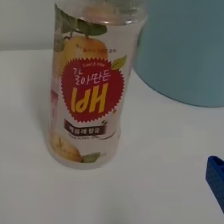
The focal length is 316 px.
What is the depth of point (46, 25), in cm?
44.2
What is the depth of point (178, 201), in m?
0.26
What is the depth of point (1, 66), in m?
0.41
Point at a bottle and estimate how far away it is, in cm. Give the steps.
Location: (95, 46)
Edge pixels: (54, 31), (138, 35)
Span in pixels = √((138 − 54)² + (35 − 31)²) = 84 px
True span ≈ 6.1 cm
Depth = focal length × true span ÷ span in pixels = 316 × 6.1 ÷ 84 = 22.9 cm
